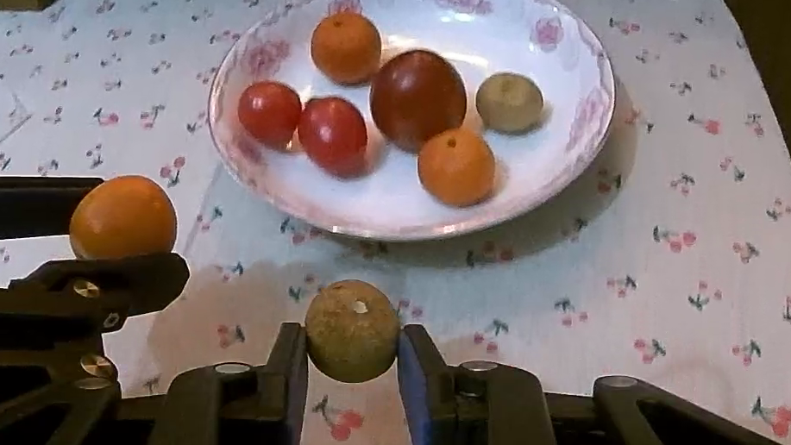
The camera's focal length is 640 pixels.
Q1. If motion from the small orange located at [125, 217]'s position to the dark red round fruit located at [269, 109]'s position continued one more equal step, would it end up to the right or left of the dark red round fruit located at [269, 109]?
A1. Right.

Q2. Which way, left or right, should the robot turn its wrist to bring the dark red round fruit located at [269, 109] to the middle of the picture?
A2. Left.

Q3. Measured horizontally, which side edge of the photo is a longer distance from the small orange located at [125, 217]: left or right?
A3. Right.

